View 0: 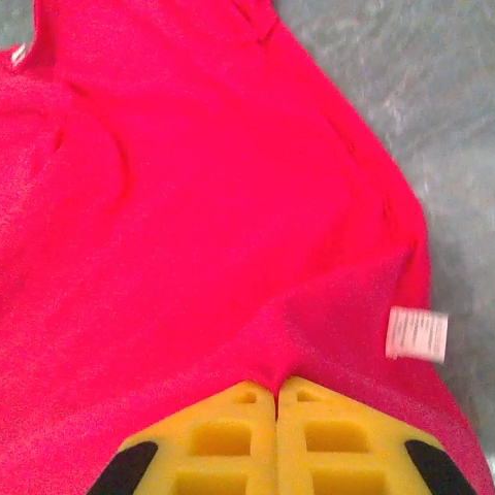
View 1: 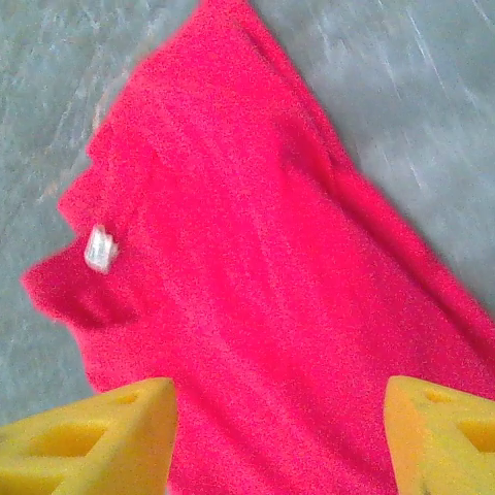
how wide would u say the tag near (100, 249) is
1.9 cm
